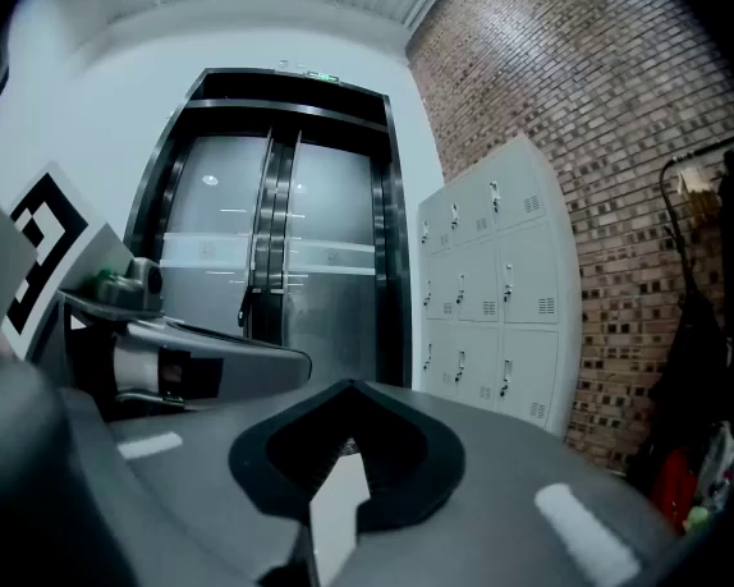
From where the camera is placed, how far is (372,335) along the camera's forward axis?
1.456 meters

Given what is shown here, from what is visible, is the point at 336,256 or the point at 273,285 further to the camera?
the point at 336,256

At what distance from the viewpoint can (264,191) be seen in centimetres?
119.7

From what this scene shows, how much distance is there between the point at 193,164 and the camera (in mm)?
1002

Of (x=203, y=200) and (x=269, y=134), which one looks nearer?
(x=203, y=200)

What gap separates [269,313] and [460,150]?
6.904 feet

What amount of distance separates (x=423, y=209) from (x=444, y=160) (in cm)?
81.5

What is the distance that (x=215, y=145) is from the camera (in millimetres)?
1063

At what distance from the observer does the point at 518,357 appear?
0.729m

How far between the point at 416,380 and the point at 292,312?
1.003 metres

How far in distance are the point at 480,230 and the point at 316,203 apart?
45.17 inches

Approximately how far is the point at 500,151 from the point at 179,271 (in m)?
2.042

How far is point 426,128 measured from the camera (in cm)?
168.5

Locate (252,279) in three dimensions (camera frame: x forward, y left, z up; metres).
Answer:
(1.134, 0.742, 0.088)

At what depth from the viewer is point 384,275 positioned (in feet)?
5.048

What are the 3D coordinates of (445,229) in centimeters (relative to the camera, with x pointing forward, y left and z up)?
(117.6, -51.5, 41.3)

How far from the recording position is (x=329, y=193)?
4.652 feet

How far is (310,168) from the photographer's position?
137.0 cm

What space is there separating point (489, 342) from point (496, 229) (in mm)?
566

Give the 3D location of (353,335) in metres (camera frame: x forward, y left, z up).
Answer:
(1.397, 0.097, -0.311)

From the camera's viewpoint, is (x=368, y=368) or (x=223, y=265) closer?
(x=223, y=265)
